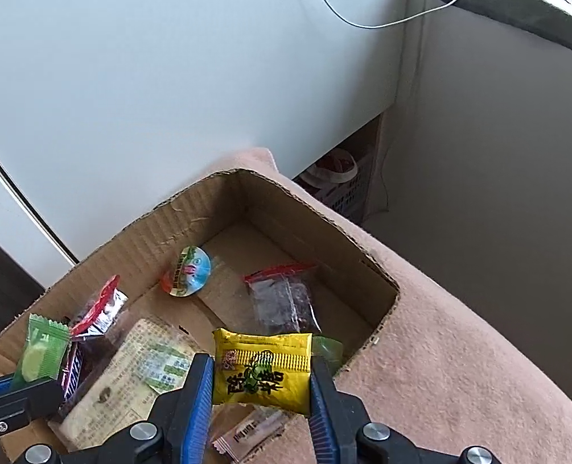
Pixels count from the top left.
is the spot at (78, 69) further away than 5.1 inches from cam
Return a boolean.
true

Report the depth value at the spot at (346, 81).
around 19.5 inches

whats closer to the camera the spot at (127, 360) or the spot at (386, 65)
the spot at (127, 360)

